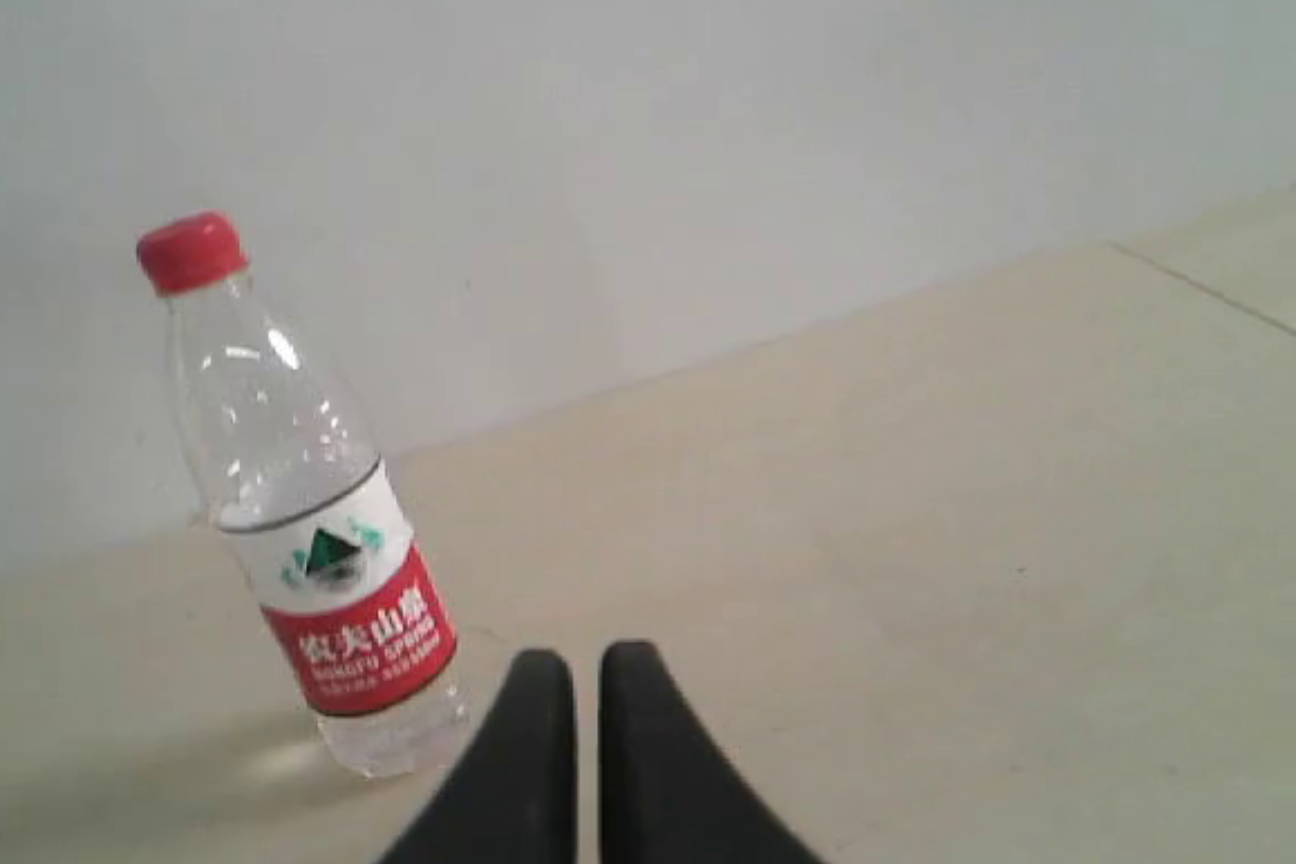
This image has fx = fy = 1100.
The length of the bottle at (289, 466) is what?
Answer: It's 9.1 inches long.
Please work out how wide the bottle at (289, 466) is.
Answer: About 2.5 inches, judging by the image.
